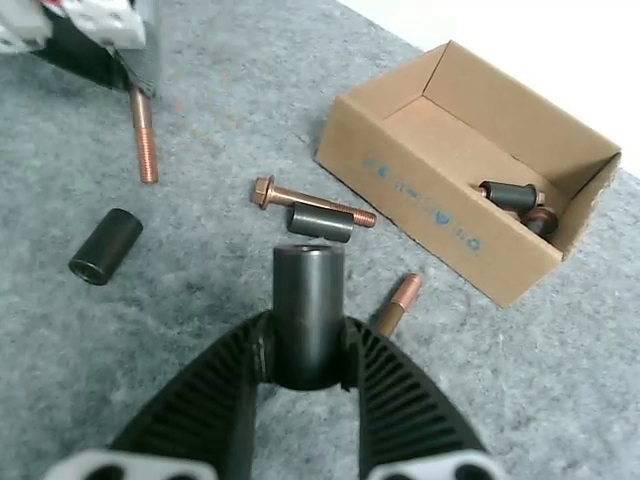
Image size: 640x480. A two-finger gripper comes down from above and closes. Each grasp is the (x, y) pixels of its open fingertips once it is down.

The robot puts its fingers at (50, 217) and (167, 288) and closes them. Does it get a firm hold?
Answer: Yes

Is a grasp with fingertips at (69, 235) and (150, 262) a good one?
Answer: Yes

